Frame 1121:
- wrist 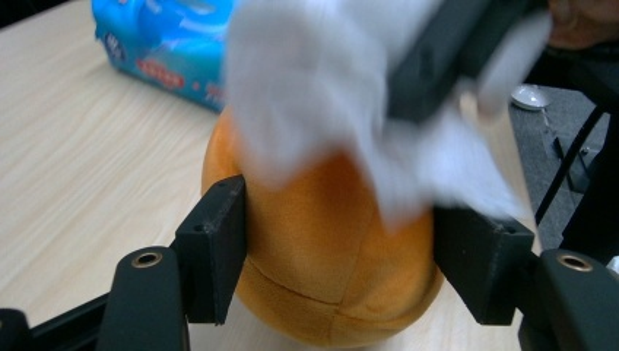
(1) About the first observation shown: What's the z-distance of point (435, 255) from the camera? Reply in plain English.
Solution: From the lens, point (435, 255) is about 9cm away.
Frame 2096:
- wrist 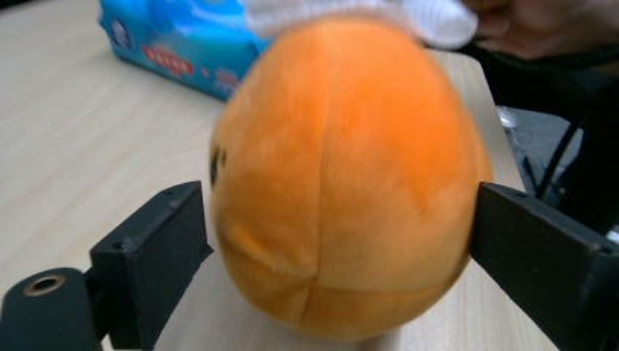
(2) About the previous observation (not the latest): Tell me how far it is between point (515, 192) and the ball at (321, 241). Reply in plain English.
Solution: The estimated distance from the ball at (321, 241) to point (515, 192) is 20cm.
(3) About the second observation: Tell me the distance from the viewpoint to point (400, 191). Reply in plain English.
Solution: Point (400, 191) appears at a camera distance of 8cm.
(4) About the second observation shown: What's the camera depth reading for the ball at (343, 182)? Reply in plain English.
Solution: The estimated depth of the ball at (343, 182) from the camera is 8cm.
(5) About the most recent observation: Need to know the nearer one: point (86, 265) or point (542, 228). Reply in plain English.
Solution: Point (86, 265) and point (542, 228) differ in depth, and the closer of them is point (542, 228).
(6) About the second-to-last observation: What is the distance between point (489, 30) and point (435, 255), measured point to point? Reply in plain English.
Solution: A straight line from point (489, 30) to point (435, 255) would be 6cm long.
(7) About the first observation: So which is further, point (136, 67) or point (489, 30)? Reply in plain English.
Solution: When point (136, 67) and point (489, 30) are compared by camera distance, the farther is point (136, 67).
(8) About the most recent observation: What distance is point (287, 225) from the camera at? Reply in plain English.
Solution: The camera depth at point (287, 225) is 8cm.
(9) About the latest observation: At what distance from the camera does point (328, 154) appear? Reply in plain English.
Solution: The camera is separated from point (328, 154) by 8cm.
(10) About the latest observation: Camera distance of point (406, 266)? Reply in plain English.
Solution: Point (406, 266) has a depth from the camera of 9cm.
